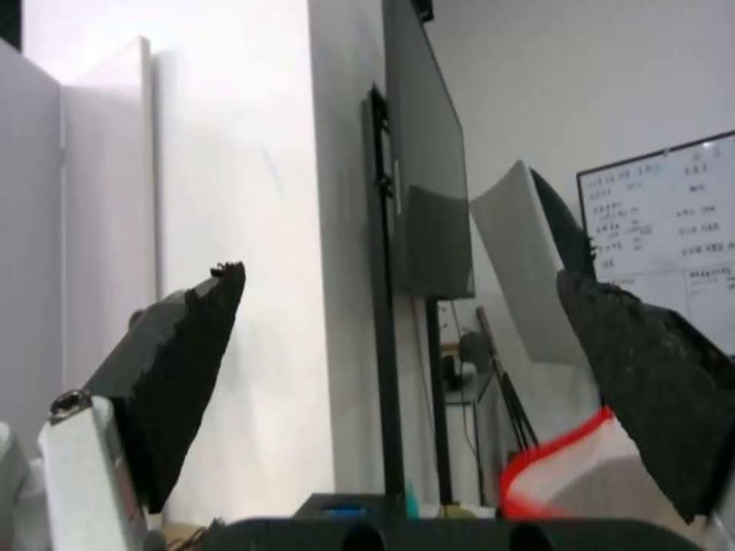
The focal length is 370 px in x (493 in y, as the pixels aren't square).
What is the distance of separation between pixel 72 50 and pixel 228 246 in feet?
2.90

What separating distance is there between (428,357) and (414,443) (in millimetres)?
305

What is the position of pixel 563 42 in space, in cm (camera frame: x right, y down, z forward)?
(145.1, -129.8, 272.3)

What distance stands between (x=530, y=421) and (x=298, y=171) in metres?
2.43

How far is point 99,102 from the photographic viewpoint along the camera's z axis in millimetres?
1143

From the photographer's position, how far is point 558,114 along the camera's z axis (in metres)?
2.73

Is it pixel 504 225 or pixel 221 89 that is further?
pixel 504 225

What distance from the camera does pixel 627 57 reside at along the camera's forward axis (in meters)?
2.55

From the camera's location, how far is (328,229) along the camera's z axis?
2.901 ft

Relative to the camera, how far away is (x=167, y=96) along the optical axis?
1067 millimetres

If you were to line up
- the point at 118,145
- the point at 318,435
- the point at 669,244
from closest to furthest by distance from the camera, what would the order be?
the point at 318,435 < the point at 118,145 < the point at 669,244

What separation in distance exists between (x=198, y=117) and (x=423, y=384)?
1.04 m

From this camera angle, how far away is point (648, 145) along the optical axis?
8.152 feet

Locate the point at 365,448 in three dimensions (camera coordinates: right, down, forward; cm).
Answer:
(-0.5, 33.5, 96.6)

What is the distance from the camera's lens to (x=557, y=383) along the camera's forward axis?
260.3cm

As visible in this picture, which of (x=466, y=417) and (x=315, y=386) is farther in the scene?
(x=466, y=417)

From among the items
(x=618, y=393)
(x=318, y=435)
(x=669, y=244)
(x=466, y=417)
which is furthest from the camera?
(x=669, y=244)

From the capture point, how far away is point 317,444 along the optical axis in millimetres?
850

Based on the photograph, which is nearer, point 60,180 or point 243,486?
point 243,486

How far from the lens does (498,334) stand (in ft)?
9.07

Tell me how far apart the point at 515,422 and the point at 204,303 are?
2674mm

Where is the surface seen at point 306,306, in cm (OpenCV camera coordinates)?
(-14.2, 5.3, 86.8)

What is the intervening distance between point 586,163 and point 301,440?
262.8cm
